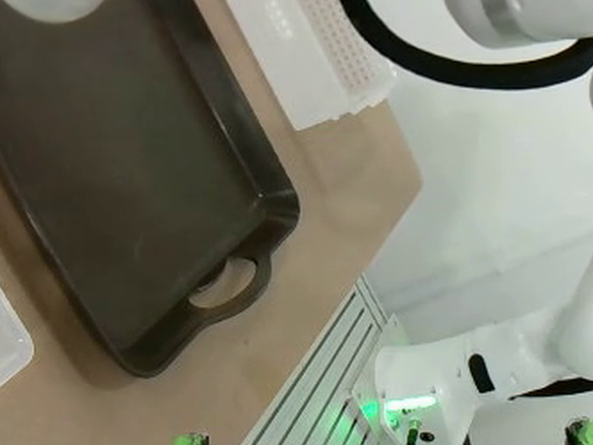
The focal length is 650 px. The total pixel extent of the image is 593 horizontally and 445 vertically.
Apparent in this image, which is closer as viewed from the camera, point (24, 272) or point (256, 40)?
point (24, 272)

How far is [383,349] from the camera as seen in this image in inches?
39.52

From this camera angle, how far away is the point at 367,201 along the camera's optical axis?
2.687ft

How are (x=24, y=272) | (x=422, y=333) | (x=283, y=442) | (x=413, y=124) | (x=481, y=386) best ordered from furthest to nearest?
(x=422, y=333) → (x=413, y=124) → (x=481, y=386) → (x=283, y=442) → (x=24, y=272)

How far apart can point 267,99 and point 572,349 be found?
50.7 centimetres

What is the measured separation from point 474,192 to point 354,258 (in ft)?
3.36

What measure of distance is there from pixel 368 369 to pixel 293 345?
427mm

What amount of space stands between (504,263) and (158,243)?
4.655 feet

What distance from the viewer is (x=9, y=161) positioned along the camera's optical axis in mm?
370

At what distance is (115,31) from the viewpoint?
19.61 inches

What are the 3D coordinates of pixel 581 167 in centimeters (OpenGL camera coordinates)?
(72.1, 14.7, -153.3)

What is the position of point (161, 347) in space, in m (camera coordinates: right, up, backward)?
(-0.087, -0.079, -0.405)

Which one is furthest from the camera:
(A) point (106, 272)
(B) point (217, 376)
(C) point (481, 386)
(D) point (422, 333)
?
(D) point (422, 333)

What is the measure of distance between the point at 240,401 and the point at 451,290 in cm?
139.4

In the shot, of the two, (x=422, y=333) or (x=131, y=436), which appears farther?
(x=422, y=333)

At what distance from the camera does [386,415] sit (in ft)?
3.00

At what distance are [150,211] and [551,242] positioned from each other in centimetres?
141.5

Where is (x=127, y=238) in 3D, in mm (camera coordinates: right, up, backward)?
(-117, -10, -437)

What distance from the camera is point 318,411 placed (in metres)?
0.82

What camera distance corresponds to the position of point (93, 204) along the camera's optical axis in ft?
1.38

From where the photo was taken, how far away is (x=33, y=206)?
0.38 metres

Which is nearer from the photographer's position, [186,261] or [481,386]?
[186,261]

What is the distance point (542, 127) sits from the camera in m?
1.54
